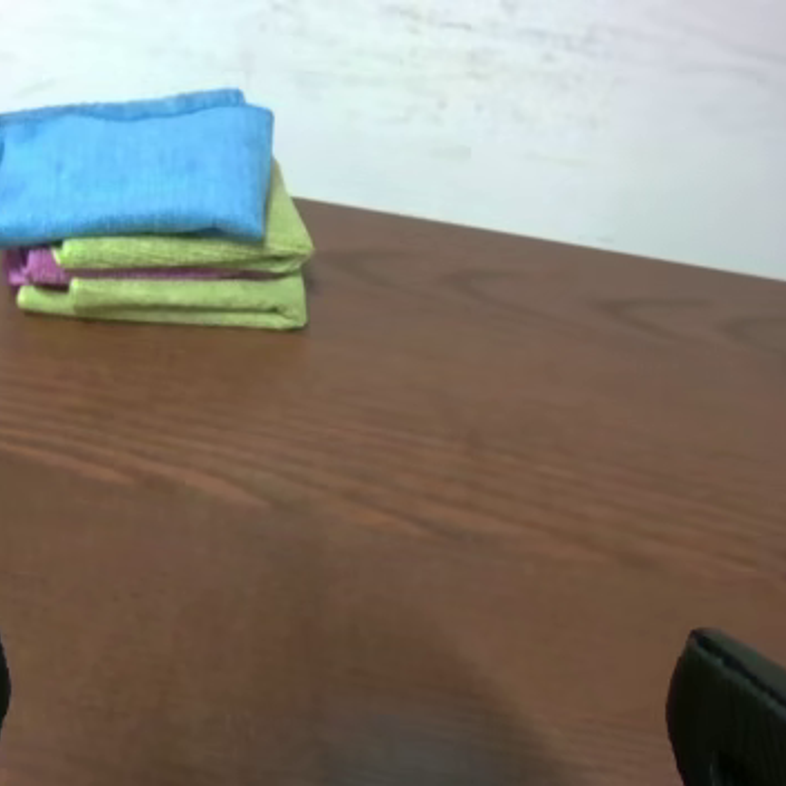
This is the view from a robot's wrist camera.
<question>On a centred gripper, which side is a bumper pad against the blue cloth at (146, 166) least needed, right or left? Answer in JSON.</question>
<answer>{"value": "right"}</answer>
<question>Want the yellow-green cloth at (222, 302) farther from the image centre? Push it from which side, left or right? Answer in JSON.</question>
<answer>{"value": "right"}</answer>
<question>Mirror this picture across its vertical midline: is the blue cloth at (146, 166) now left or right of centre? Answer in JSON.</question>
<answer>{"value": "right"}</answer>
